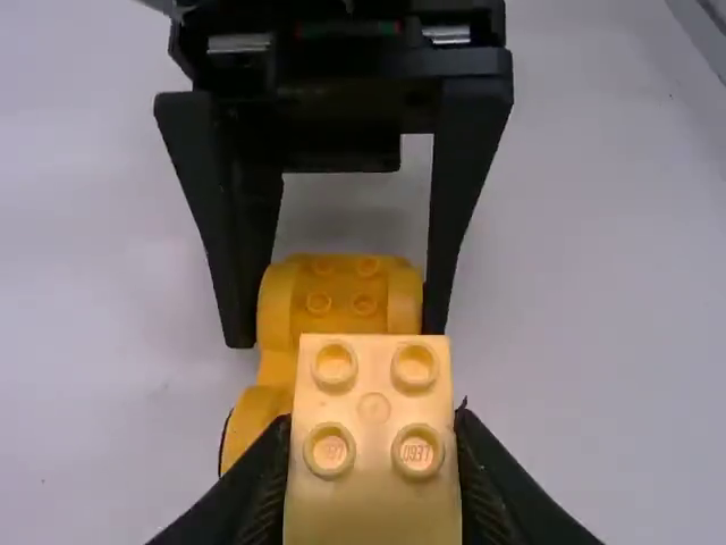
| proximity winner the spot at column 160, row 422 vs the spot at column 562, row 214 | the spot at column 160, row 422 |
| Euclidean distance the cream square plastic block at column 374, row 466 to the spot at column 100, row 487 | 11.2 centimetres |
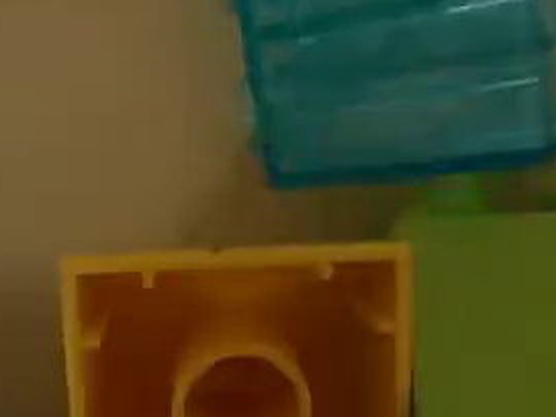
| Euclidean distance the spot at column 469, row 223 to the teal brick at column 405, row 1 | 2.4 centimetres |
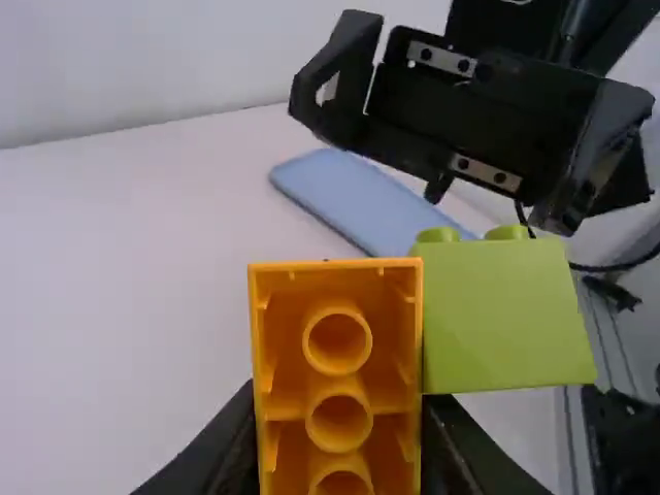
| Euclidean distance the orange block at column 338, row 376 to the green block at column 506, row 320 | 3.5 centimetres |
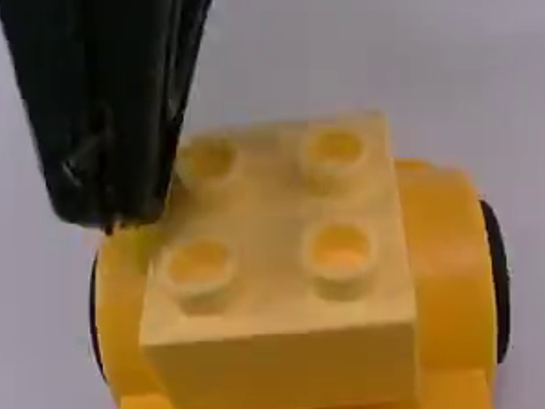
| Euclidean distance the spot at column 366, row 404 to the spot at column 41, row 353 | 7.0 centimetres |
